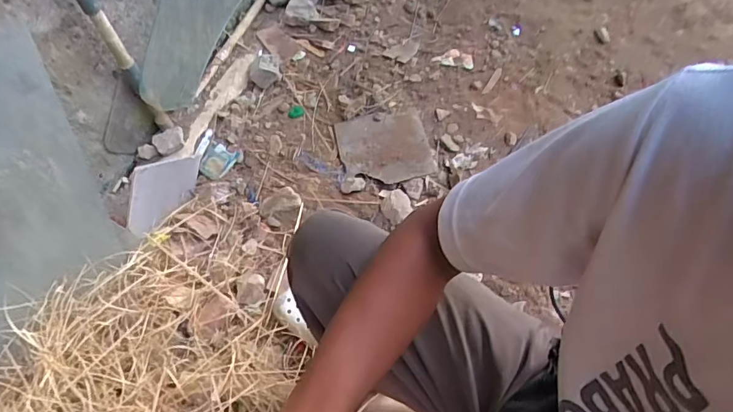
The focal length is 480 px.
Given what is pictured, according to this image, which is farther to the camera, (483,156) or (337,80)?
(337,80)

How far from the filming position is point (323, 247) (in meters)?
0.501

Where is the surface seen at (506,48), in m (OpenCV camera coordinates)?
(0.398, -0.448, 1.379)

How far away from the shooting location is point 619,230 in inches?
11.28

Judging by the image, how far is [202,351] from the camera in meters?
0.860

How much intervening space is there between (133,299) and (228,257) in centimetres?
19.1

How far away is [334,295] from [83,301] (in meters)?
0.608

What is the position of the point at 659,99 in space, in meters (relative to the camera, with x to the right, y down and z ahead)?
(0.161, -0.059, 0.268)

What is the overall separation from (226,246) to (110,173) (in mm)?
328

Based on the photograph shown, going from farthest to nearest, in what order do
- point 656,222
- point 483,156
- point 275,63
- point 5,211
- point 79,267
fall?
1. point 275,63
2. point 483,156
3. point 79,267
4. point 5,211
5. point 656,222

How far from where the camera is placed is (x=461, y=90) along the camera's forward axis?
4.216 ft

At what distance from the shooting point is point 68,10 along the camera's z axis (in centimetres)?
87.5

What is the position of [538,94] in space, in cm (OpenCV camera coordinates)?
(44.4, -28.9, 125.8)

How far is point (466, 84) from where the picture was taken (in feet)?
4.250

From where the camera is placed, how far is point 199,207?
3.554 feet

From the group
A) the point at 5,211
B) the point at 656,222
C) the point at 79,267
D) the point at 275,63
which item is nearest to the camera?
the point at 656,222

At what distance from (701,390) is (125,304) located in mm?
891

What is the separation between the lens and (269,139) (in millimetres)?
1206

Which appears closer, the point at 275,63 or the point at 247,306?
the point at 247,306

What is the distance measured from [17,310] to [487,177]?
2.769 feet

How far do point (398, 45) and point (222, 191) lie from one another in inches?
25.74

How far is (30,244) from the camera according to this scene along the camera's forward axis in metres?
0.834
